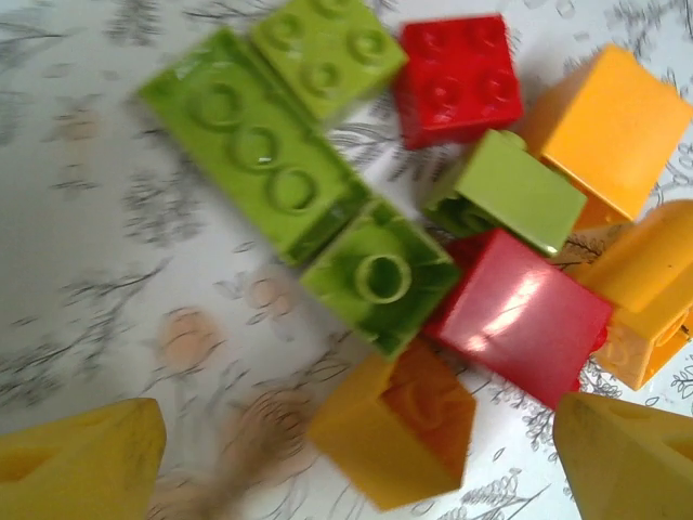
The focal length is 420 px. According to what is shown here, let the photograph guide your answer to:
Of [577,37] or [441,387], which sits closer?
[441,387]

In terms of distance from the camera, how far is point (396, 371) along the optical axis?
0.116 m

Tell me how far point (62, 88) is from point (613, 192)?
157 mm

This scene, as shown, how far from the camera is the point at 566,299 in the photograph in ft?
0.349

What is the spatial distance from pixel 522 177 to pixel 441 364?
2.27 inches

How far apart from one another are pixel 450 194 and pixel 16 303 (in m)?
0.123

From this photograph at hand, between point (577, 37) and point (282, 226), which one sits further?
point (577, 37)

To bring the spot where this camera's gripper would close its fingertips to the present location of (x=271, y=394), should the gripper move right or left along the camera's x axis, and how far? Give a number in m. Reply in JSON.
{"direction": "left", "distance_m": 0.025}

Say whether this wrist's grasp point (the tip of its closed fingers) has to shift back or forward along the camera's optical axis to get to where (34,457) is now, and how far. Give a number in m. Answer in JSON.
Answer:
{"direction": "back", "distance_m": 0.022}

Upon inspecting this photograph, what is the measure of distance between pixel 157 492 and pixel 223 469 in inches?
0.75

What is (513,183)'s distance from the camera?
0.106 m

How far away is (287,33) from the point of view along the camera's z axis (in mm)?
112

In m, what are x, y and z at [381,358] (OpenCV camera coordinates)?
(0.009, 0.027, 0.118)

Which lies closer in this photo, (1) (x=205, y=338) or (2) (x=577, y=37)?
(1) (x=205, y=338)

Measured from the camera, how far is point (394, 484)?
108mm

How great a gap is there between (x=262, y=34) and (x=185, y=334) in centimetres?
8.6

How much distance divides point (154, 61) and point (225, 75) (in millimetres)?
28

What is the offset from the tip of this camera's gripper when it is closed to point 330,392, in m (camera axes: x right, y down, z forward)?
(-0.008, 0.006, 0.034)

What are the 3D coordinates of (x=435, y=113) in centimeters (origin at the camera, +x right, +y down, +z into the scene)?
(2.4, -4.1, 11.8)

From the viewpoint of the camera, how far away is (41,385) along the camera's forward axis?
116 millimetres

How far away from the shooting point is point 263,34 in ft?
0.367

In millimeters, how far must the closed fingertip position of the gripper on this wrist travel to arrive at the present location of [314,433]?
25

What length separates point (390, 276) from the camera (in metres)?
0.113

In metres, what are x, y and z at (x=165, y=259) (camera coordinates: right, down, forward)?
(-0.054, 0.000, 0.123)

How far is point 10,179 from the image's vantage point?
0.118 metres
